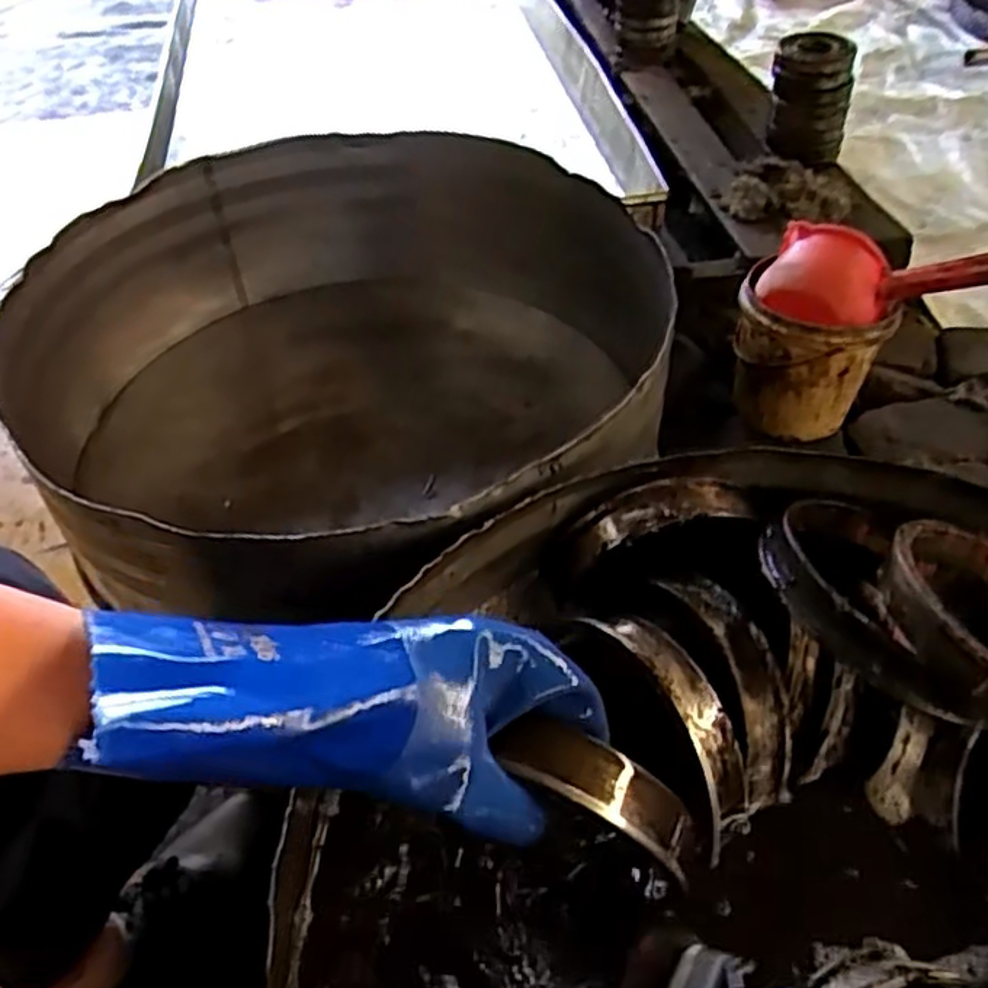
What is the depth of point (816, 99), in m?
1.268
